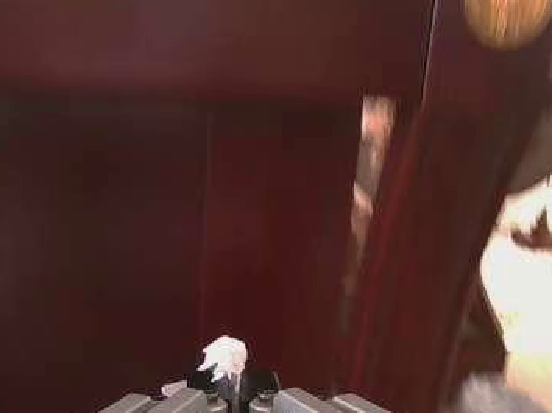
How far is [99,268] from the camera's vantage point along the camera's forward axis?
1.589 ft

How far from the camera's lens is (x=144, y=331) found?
0.518 m

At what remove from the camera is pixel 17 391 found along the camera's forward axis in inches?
20.21

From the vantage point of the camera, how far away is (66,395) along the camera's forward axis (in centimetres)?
52.4

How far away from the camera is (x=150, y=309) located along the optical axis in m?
0.510

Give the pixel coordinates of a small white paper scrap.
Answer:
(223, 359)

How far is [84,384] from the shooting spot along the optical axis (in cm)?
52.3
